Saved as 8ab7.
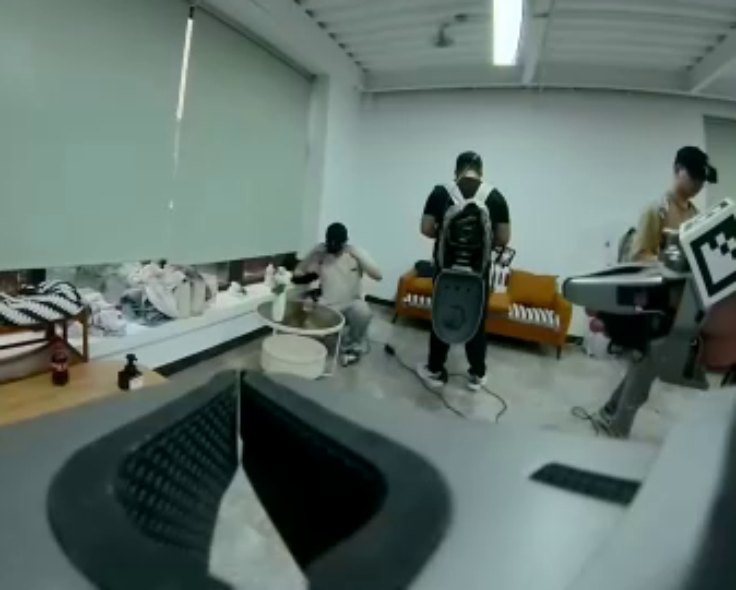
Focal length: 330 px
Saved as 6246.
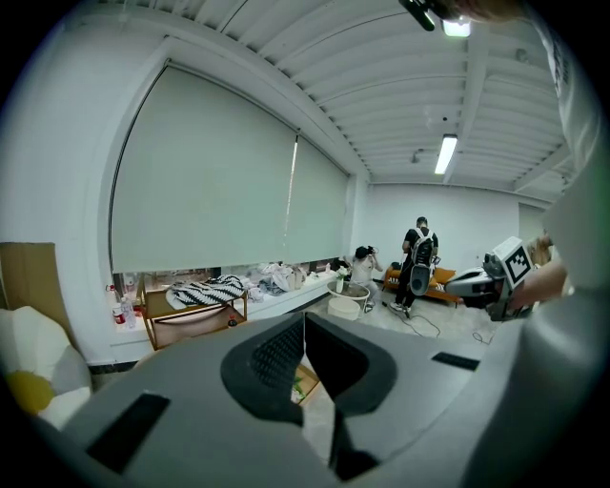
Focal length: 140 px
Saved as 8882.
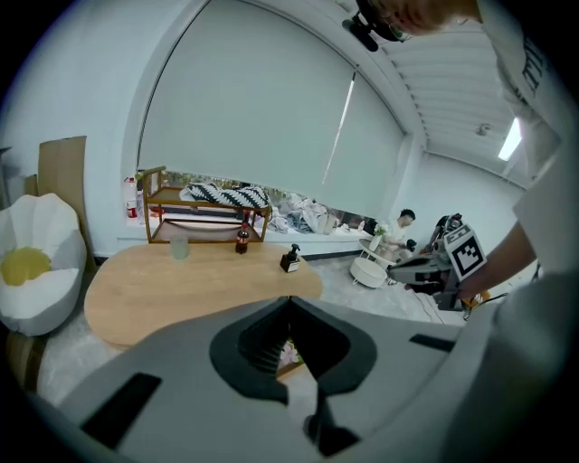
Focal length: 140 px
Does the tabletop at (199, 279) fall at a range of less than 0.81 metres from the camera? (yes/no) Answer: yes
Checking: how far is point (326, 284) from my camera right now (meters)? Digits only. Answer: 1.34
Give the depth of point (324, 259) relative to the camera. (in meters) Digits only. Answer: 1.82
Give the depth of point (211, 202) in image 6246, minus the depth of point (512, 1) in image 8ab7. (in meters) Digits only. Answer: -0.48
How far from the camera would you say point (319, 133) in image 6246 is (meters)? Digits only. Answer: 1.80
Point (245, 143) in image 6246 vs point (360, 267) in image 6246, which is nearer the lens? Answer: point (245, 143) in image 6246
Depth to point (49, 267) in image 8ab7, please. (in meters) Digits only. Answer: 1.13
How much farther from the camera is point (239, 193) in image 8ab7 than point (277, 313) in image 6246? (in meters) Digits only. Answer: 0.68
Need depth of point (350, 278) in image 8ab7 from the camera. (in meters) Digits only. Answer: 2.71
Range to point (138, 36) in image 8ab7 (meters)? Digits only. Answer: 1.15
